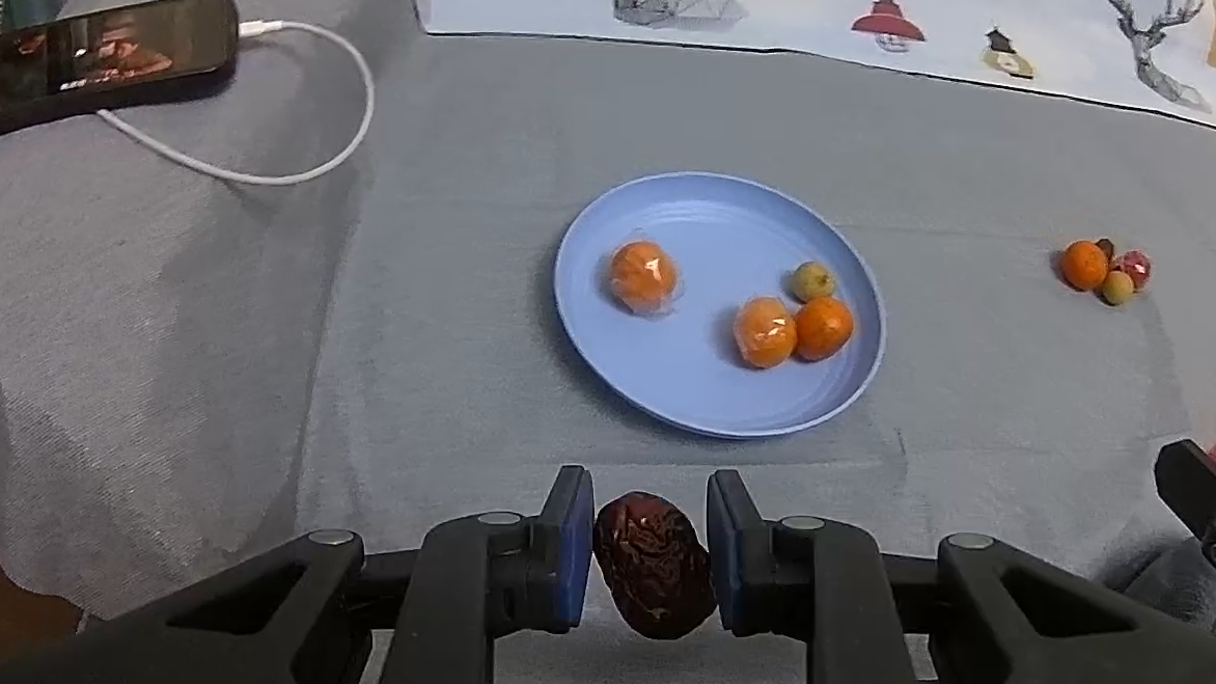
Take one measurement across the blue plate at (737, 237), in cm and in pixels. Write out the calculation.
Actual size ≈ 19.9 cm
Edges: (567, 229), (870, 381)
Size in the image = √((870 − 567)² + (381 − 229)²) = 339 px
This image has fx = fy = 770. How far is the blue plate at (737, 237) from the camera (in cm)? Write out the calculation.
Depth = focal length × actual size / size in the image = 770 × 19.9 / 339 = 45.2 cm
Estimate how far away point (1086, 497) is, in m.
0.41
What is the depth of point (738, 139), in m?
0.58
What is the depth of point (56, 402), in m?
0.21
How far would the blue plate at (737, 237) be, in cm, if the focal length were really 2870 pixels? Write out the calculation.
Depth = focal length × actual size / size in the image = 2870 × 19.9 / 339 = 168.5 cm
